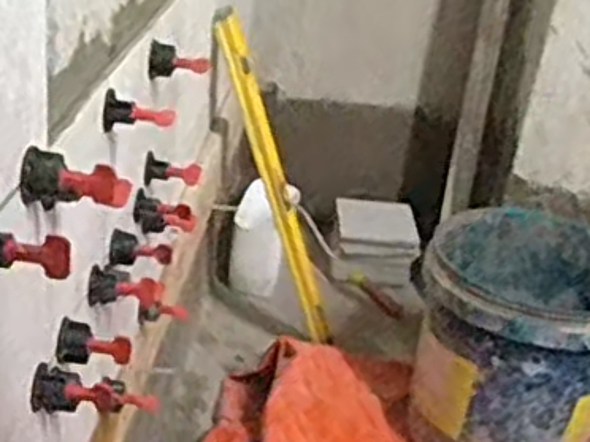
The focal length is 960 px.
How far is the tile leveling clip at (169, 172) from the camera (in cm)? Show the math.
Edges: (143, 168), (199, 181)
Real size ≈ 5.2 cm
Size in the image = √((199 − 143)² + (181 − 168)²) = 57 px
Depth = focal length × real size / size in the image = 960 × 5.2 / 57 = 87.6 cm
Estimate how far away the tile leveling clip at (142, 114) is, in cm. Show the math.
Edges: (104, 100), (173, 124)
Real size ≈ 5.4 cm
Size in the image = √((173 − 104)² + (124 − 100)²) = 73 px
Depth = focal length × real size / size in the image = 960 × 5.4 / 73 = 71.0 cm
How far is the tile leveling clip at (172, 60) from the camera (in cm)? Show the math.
Edges: (147, 60), (209, 61)
Real size ≈ 5.4 cm
Size in the image = √((209 − 147)² + (61 − 60)²) = 62 px
Depth = focal length × real size / size in the image = 960 × 5.4 / 62 = 83.6 cm
